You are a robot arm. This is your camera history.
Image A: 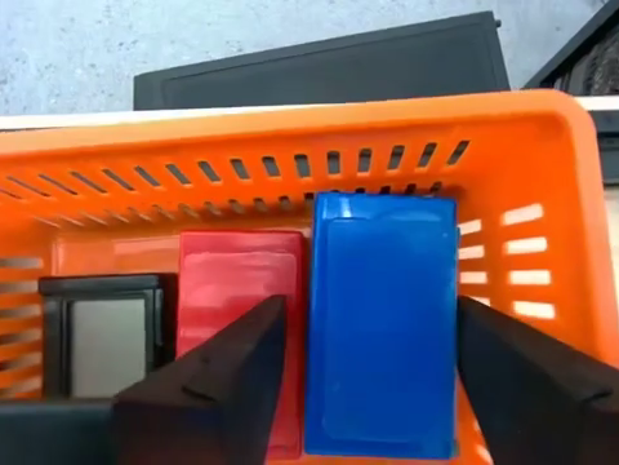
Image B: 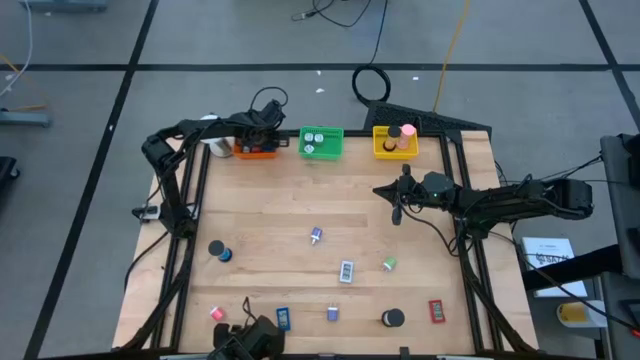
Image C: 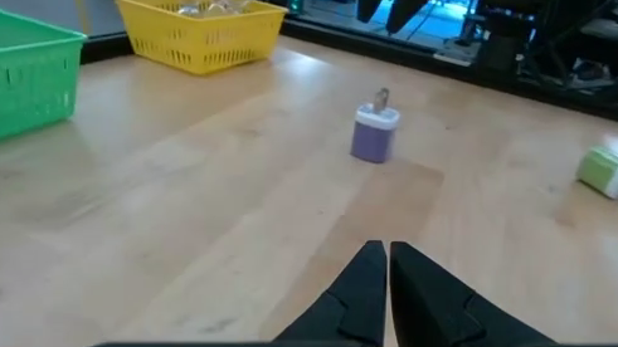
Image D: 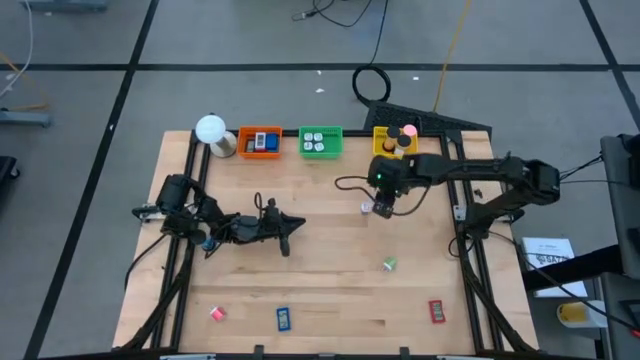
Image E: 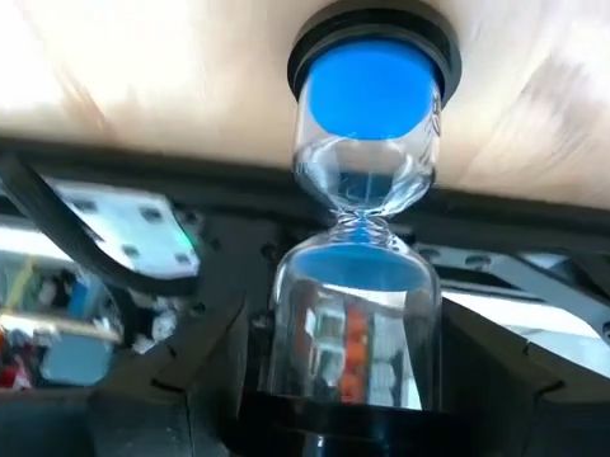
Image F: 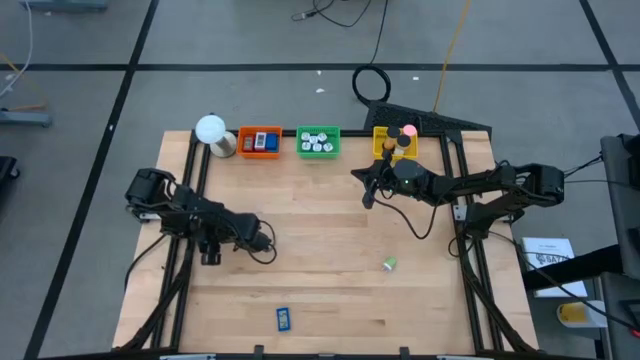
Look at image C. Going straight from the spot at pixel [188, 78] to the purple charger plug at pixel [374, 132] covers 21.0 centimeters.
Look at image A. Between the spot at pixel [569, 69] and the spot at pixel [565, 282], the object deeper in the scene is the spot at pixel [569, 69].
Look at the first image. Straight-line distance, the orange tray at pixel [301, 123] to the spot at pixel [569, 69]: 88.4 centimeters.
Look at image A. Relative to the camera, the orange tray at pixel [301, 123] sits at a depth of 7.6 centimeters.
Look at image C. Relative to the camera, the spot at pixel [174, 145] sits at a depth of 29.0 centimeters.
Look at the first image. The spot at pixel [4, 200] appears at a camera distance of 11.0 centimeters.
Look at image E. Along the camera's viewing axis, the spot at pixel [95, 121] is 16.6 centimeters out.
